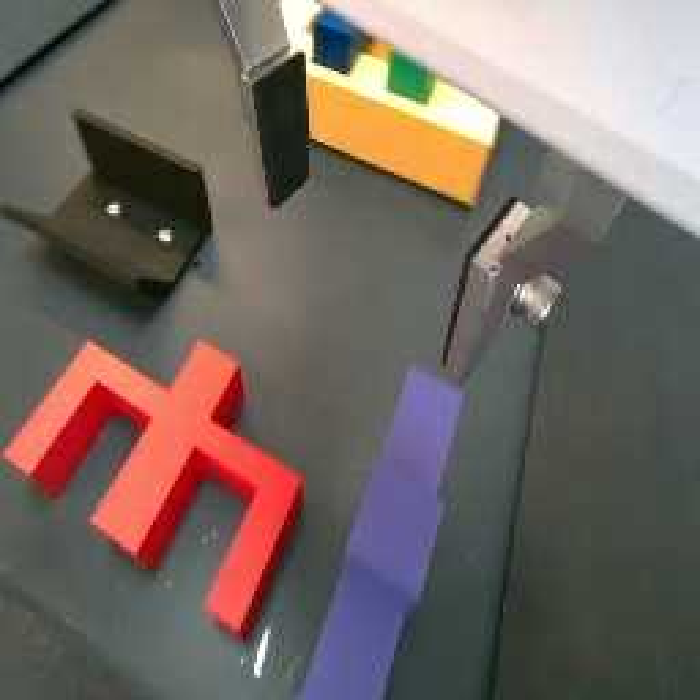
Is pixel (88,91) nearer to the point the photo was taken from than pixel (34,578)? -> No
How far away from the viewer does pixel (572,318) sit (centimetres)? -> 31.3
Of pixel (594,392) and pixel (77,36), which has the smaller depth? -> pixel (594,392)
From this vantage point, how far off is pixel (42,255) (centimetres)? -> 33.8
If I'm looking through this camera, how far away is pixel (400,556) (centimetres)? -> 16.1
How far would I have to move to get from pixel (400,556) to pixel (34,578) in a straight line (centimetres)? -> 21.6
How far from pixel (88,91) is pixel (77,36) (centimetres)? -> 8.3
